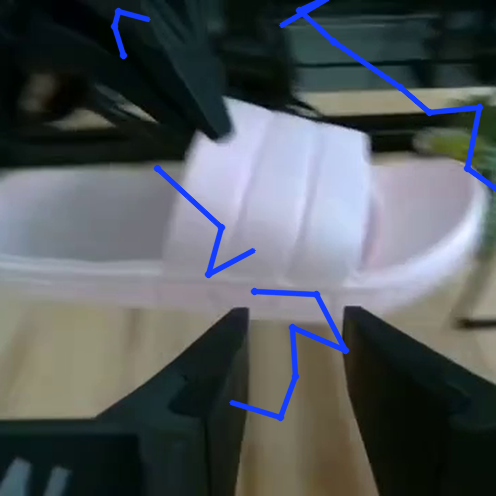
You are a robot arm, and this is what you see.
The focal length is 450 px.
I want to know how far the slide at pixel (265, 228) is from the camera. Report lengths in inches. 6.5 in or so.
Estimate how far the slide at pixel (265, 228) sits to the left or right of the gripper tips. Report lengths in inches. Roughly 0.3 in to the left for the slide at pixel (265, 228).
